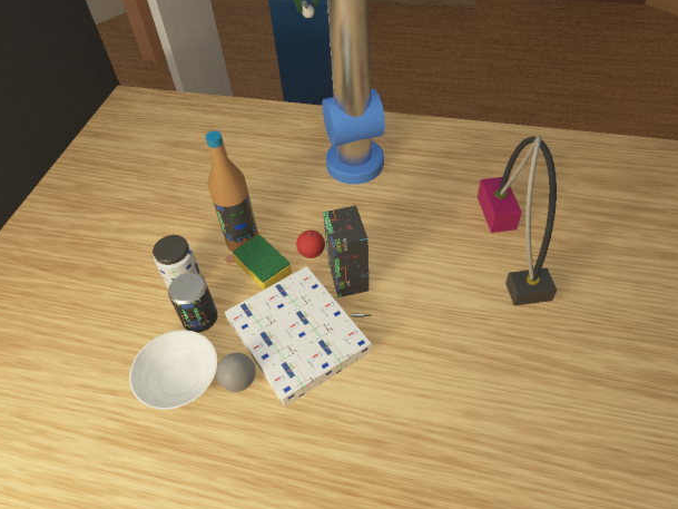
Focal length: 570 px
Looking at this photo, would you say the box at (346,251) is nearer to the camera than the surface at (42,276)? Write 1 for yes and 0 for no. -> 1
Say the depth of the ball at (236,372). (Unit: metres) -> 1.007 meters from the camera.
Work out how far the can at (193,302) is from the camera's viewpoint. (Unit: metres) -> I'd say 1.062 meters.
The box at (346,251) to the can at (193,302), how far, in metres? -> They're about 0.304 meters apart.
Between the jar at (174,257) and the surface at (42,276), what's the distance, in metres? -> Approximately 0.366 meters.
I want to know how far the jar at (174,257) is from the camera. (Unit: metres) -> Looks like 1.117 meters.
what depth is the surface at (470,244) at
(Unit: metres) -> It's about 1.250 meters away.
